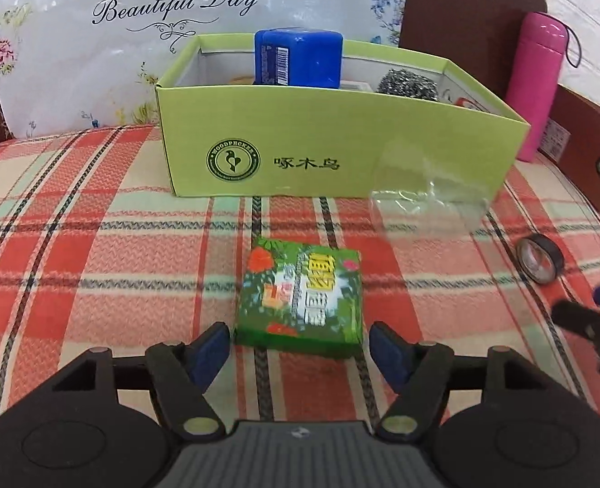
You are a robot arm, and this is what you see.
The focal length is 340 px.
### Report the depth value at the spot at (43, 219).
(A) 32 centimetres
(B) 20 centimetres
B

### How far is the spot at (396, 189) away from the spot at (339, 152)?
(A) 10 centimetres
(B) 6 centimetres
B

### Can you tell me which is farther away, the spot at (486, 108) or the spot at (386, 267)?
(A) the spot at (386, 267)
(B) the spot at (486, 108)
B

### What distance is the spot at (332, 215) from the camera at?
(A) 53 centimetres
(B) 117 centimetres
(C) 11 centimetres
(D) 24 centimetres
D

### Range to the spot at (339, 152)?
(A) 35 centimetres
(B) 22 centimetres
B

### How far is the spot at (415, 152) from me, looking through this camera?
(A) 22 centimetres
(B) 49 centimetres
A

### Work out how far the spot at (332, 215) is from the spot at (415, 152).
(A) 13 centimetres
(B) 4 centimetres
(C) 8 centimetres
C

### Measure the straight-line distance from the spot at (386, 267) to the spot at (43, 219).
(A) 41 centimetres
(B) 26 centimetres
B

